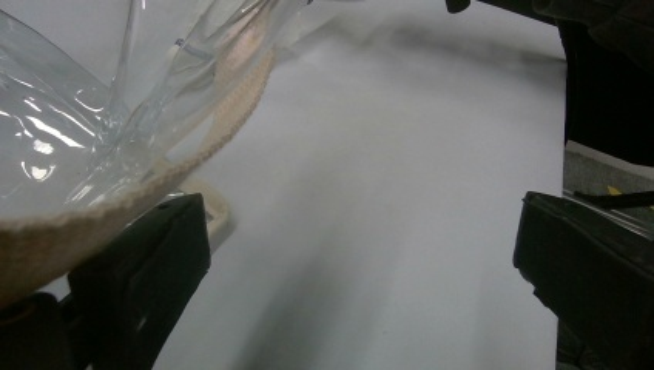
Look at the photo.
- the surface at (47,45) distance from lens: 26.3 cm
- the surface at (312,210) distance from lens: 19.0 cm
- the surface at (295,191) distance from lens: 19.7 cm
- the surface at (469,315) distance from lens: 16.1 cm
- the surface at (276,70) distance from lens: 28.5 cm
